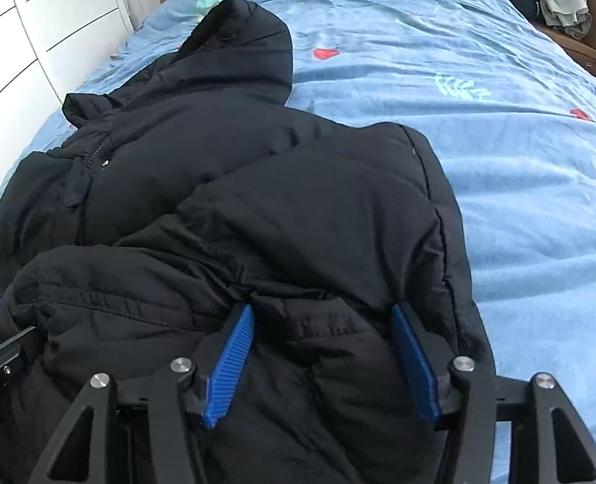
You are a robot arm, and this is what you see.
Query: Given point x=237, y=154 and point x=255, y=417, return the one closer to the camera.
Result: point x=255, y=417
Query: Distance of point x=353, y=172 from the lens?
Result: 0.113 m
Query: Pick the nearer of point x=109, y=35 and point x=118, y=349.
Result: point x=118, y=349
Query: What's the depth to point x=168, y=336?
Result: 0.112 m
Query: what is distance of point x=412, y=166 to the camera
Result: 0.113 m
